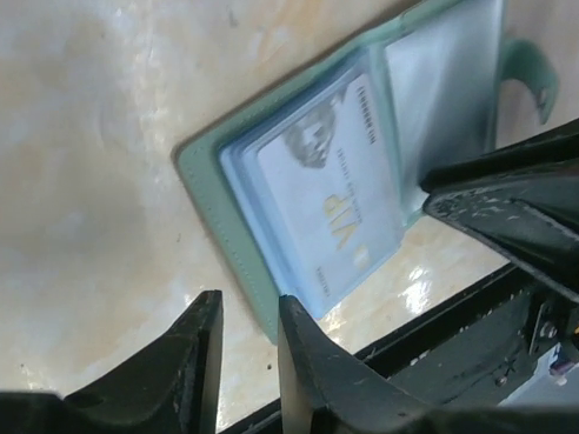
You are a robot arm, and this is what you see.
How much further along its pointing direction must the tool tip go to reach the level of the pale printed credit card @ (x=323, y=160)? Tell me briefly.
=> Roughly 6.4 cm.
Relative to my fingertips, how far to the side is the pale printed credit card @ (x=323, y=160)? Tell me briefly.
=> Maybe 2.9 cm to the right.
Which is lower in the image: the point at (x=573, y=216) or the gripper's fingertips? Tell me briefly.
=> In the image, the gripper's fingertips appear lower than the point at (x=573, y=216).
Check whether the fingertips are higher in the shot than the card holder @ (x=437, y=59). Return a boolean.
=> False.
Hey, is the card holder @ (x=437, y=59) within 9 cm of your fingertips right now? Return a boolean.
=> false
